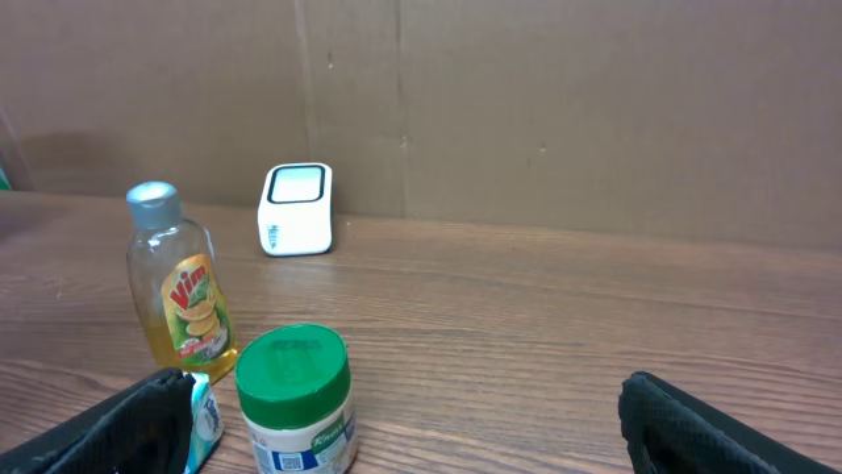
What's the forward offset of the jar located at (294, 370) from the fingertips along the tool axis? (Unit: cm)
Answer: approx. 11.9 cm
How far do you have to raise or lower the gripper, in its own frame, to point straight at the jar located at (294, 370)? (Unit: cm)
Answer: 10.2 cm down
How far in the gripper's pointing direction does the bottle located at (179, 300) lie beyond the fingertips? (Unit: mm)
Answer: approx. 188 mm
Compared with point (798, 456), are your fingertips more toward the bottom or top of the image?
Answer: top
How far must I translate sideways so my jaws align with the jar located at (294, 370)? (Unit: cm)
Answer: 7.2 cm to the left
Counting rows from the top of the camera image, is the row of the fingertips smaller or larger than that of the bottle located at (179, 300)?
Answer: larger
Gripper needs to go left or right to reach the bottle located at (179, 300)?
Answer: left
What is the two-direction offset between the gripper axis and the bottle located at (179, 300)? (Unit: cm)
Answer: 17.4 cm to the left, 10.0 cm down
